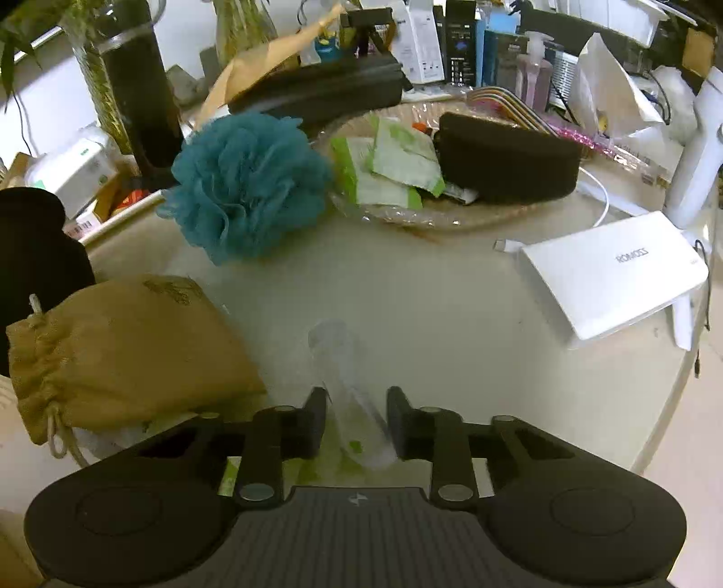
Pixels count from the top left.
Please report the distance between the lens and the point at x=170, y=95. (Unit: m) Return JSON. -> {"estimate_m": 0.270}
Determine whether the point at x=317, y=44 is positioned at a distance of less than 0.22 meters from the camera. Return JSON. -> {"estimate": false}
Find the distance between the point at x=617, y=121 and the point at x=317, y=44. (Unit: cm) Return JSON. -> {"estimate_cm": 46.4}
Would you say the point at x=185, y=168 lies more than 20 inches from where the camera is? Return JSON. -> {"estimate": false}
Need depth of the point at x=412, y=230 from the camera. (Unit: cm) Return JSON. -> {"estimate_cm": 24.7}
